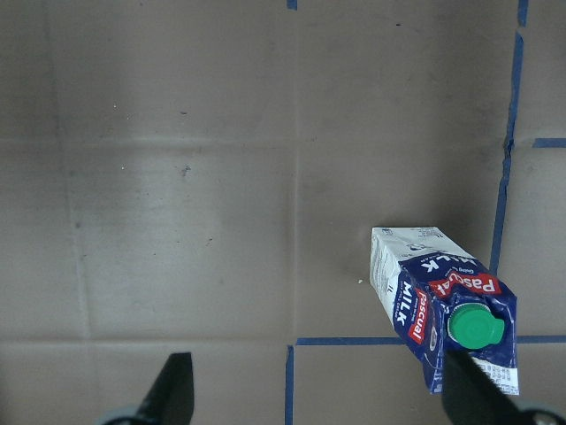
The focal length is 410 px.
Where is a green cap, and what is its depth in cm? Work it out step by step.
Position in the image: (474, 328)
Edge pixels: (454, 310), (495, 343)
Span in pixels = √((495 − 454)² + (343 − 310)²) = 53 px
Physical span ≈ 3.7 cm
Distance from the camera = focal length × physical span ÷ span in pixels = 410 × 3.7 ÷ 53 = 28.6 cm
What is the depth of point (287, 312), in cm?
48.3
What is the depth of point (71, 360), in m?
0.493
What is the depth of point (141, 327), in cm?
48.5
